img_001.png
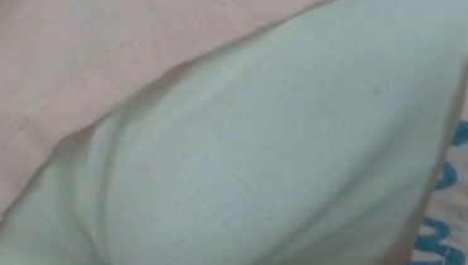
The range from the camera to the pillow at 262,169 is 11.2 cm.
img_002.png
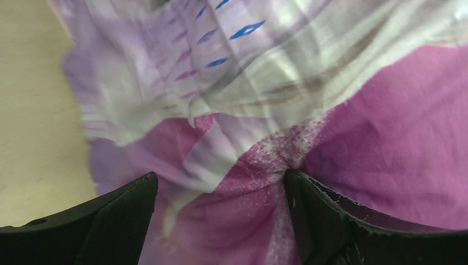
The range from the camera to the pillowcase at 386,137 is 12.7 cm.
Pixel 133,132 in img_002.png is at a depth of 15.5 cm.
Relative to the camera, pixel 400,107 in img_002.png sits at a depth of 12.6 cm.
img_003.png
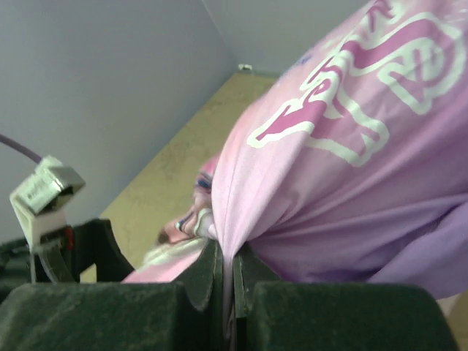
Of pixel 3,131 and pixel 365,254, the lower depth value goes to pixel 365,254.
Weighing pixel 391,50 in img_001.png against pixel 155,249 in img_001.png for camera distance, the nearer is pixel 155,249 in img_001.png.
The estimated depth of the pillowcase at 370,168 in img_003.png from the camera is 13.0 cm.
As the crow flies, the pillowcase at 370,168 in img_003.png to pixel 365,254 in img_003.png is 3.7 cm.
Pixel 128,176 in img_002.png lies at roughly 15.8 cm from the camera.
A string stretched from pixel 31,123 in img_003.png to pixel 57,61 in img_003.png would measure 13.6 cm.
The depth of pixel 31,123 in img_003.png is 63.0 cm.
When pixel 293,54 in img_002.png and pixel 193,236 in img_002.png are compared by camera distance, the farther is pixel 193,236 in img_002.png.
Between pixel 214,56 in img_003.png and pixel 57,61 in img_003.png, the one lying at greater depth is pixel 214,56 in img_003.png.
